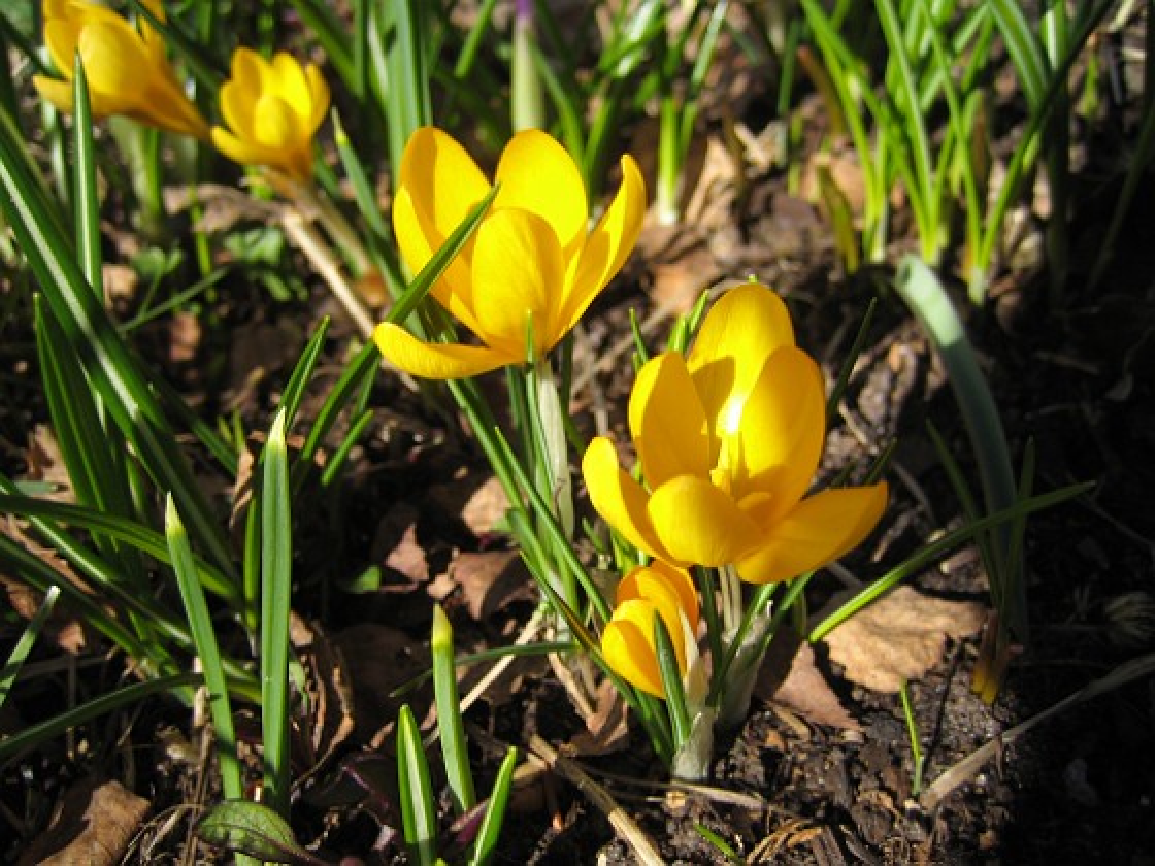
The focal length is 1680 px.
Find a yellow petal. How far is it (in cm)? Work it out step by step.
Position in the image: (607, 244)
Opposite edges: (566, 328), (640, 170)
Size in pixels = √((640 - 566)² + (328 - 170)²) = 174 px
True size ≈ 2.9 cm
Depth = focal length · true size / size in pixels = 1680 · 2.9 / 174 = 28.0 cm
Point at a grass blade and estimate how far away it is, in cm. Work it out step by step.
Position in the image: (273, 613)
Opposite edges: (277, 415), (277, 811)
Size in pixels = 811 - 415 = 396 px
True size ≈ 6.9 cm
Depth = focal length · true size / size in pixels = 1680 · 6.9 / 396 = 29.3 cm
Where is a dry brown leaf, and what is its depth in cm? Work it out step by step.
Position in the image: (900, 638)
Opposite edges: (834, 660), (980, 607)
Size in pixels = √((980 - 834)² + (660 - 607)²) = 155 px
True size ≈ 3.3 cm
Depth = focal length · true size / size in pixels = 1680 · 3.3 / 155 = 35.8 cm
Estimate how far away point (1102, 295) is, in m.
0.419
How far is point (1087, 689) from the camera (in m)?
0.331
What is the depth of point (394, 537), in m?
0.385
